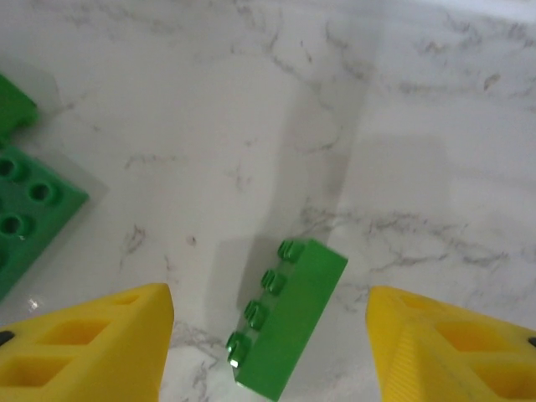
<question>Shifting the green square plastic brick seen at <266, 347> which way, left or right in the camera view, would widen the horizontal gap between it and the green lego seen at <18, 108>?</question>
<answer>Right</answer>
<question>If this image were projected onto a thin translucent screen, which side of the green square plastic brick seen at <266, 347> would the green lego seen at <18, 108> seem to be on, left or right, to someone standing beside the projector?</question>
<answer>Left</answer>
